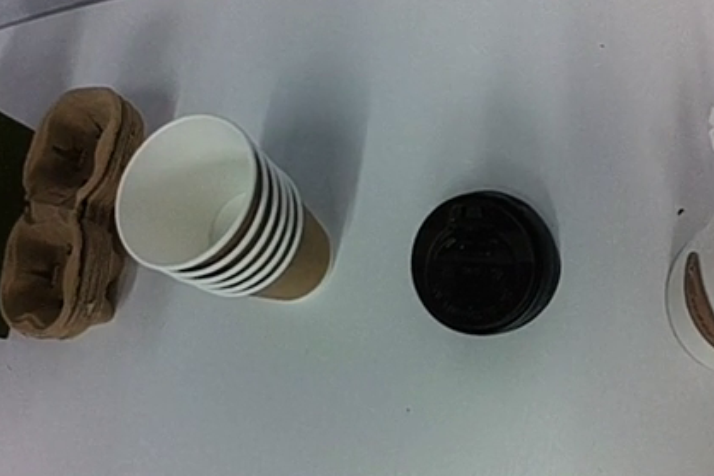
If you slide a card upward over the picture from the bottom, which of the top cup or the round black domed plastic lid disappears sooner?
the round black domed plastic lid
To reach the top cup starting at the round black domed plastic lid, which would be the wrong way to move in the image, left or right?
right
If the round black domed plastic lid and the top cup swapped places, which way would the top cup have to move across the image, right or left?
right
